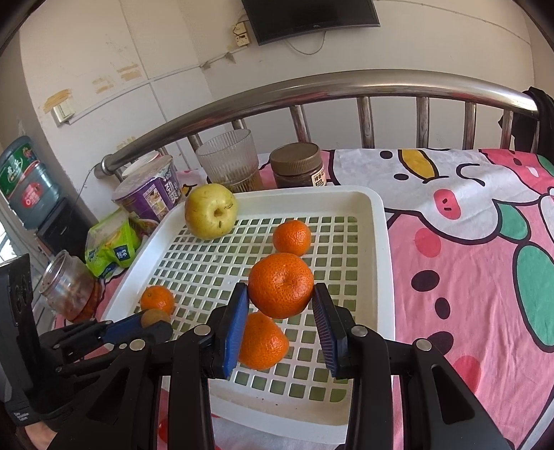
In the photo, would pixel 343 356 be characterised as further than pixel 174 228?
No

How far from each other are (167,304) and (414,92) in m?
0.532

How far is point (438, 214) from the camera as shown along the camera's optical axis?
0.222m

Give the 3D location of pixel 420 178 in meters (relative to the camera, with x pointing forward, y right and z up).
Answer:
(0.284, 0.222, 0.074)

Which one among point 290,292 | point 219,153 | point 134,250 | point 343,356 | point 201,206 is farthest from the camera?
point 134,250

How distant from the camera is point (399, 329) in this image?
5.95 inches

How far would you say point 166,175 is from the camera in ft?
1.045

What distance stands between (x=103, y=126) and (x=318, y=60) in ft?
4.082

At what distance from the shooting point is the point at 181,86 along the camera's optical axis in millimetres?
1102

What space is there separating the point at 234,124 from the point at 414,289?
0.479m

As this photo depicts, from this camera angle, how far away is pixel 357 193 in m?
0.243

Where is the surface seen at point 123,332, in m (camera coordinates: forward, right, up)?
(0.141, -0.135, -0.093)

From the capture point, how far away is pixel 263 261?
0.124 m

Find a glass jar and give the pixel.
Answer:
(70, 285)

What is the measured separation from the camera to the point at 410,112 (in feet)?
3.641

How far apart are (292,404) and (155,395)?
0.384 feet

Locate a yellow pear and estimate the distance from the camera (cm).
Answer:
(210,215), 24.8 cm

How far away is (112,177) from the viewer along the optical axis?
74.3 centimetres

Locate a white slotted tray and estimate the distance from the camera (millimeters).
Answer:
[380,222], 200 millimeters

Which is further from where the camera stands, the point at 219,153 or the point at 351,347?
the point at 219,153

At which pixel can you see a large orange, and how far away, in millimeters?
(280, 285), 112 millimeters
